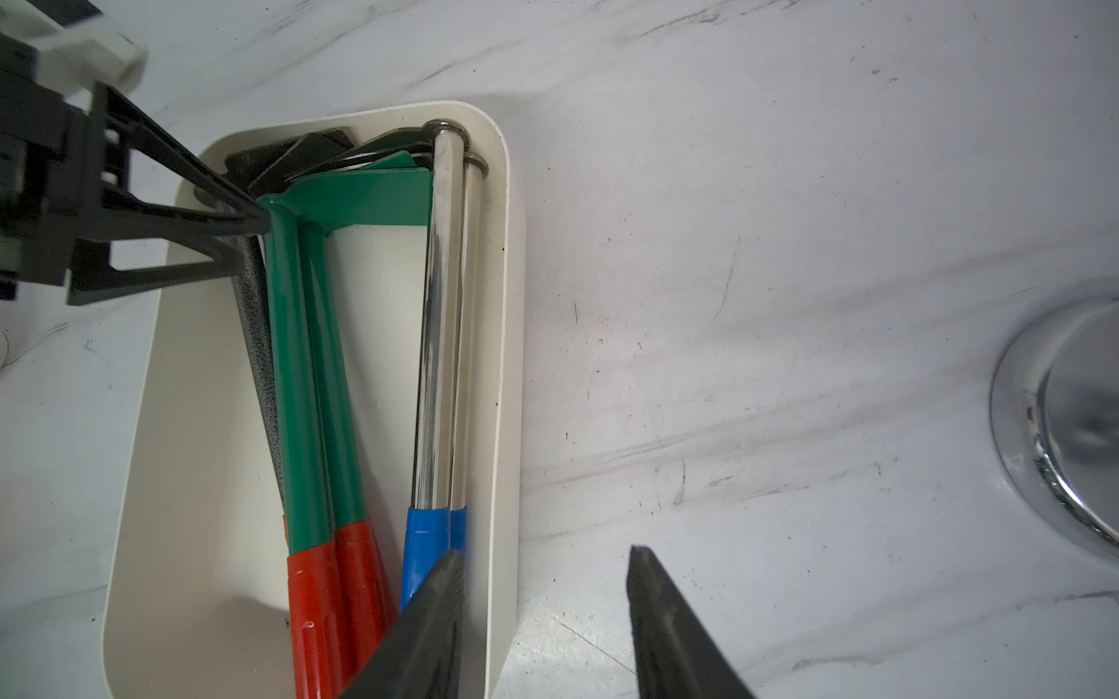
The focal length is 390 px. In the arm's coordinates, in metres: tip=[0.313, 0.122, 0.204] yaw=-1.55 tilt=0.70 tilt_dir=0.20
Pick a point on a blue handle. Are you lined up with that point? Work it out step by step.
Blue handle: pixel (429, 522)
Spot straight below the gripper: (586, 490)
Offset right in the image ~ -0.091 m
Offset up in the image ~ -0.014 m
Image right, in the arm's axes = (cos(yaw), sin(yaw)) = (cos(-1.55), sin(-1.55)) = (0.021, -1.000)
Image up, in the arm's axes = (-sin(yaw), cos(yaw)) = (1.000, 0.021)
Move = offset right * image right + offset up * image up = -0.091 * (0.021, -1.000) + (-0.014) * (1.000, 0.021) = (-0.016, 0.091) m
New position = tip + move = (0.313, 0.122) + (-0.016, 0.091) = (0.297, 0.213) m
Length of the move = sqrt((-0.016)**2 + 0.091**2) = 0.092 m
Lined up (within 0.02 m)? 0.092 >= 0.02, so no
